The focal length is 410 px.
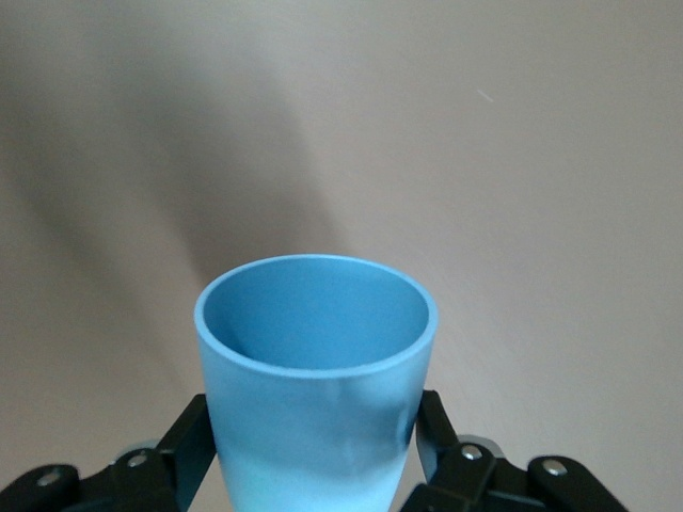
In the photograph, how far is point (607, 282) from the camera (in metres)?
0.294

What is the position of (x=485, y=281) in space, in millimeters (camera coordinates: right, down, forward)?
(99, 17, 291)

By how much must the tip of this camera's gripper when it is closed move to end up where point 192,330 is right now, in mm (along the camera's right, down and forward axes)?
(-95, -9, 123)

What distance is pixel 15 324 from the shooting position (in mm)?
283

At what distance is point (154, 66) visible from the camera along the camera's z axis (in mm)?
272

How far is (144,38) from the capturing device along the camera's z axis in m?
0.271

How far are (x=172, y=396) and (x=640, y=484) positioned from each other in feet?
1.152

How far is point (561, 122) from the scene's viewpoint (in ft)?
0.931

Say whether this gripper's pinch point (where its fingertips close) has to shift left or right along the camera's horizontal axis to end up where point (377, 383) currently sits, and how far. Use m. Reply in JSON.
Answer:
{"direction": "right", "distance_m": 0.020}

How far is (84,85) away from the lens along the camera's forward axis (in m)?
0.272

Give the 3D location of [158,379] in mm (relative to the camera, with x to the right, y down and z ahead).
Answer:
(-131, 86, 289)

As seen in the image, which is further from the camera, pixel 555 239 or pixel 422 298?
pixel 555 239

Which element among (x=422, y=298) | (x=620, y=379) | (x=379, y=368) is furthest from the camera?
(x=620, y=379)

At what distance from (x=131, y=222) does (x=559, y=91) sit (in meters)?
0.307

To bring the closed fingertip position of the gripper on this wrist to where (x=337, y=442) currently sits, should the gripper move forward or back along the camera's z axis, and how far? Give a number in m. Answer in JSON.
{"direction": "back", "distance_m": 0.043}

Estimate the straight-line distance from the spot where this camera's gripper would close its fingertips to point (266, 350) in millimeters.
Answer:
35

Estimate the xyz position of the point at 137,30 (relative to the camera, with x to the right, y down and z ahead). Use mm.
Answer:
(-137, -150, 270)

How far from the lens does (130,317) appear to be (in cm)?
28.5

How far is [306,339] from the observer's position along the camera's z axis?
0.186 metres

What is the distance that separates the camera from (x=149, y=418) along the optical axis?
0.953 feet

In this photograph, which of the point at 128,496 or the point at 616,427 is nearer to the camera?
the point at 128,496

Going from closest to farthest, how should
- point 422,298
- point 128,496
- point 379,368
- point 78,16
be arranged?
point 128,496 → point 379,368 → point 422,298 → point 78,16

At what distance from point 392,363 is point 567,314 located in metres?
0.231

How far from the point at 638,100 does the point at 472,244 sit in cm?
15.3

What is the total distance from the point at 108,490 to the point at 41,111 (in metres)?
0.272

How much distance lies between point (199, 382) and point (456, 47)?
0.291m

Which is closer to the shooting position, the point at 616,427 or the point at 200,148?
the point at 200,148
